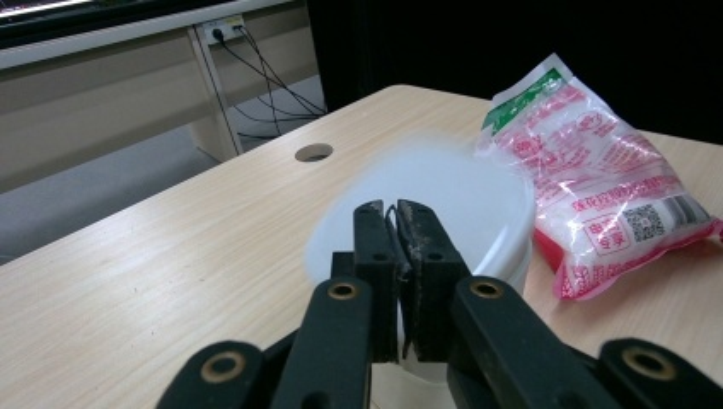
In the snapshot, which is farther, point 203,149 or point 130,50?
point 203,149

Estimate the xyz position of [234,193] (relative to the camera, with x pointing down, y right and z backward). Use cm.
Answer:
(-1.3, -14.2, -41.4)

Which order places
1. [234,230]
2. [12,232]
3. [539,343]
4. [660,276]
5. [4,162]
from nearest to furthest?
[539,343] < [660,276] < [234,230] < [4,162] < [12,232]

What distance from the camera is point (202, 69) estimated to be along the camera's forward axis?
5.034 feet

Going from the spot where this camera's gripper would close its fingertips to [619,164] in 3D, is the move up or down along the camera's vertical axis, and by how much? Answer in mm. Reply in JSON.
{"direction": "up", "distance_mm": 38}

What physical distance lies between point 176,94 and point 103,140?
0.33 meters

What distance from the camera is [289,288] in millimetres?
288

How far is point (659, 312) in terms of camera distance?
0.760 feet

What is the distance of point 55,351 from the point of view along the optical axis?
0.26 meters

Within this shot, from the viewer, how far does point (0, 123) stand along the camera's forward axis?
121.2 cm

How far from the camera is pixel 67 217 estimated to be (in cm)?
174.3

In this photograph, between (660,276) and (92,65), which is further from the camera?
(92,65)

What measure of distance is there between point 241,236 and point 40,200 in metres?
2.21

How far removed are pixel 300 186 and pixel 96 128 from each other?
1387mm

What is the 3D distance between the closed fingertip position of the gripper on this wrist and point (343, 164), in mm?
332

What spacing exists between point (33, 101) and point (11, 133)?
0.428 feet

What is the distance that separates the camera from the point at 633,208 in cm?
24.1

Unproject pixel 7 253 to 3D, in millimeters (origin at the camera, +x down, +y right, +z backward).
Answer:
(204, -1497, -1555)

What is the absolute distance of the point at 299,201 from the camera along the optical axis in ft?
1.26

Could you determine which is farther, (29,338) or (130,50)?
(130,50)

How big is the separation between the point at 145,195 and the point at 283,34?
3.396 feet

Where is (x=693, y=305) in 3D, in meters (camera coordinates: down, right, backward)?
(0.064, 0.210, -0.233)

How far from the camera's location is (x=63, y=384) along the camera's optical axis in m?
0.24

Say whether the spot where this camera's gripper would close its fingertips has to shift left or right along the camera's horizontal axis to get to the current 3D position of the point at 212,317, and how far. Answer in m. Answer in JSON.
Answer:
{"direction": "left", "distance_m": 0.120}

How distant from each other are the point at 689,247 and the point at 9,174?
1781 mm

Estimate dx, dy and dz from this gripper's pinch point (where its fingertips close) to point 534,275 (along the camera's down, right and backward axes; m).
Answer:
(0.044, 0.116, -0.155)

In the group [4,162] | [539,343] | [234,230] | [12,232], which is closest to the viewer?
[539,343]
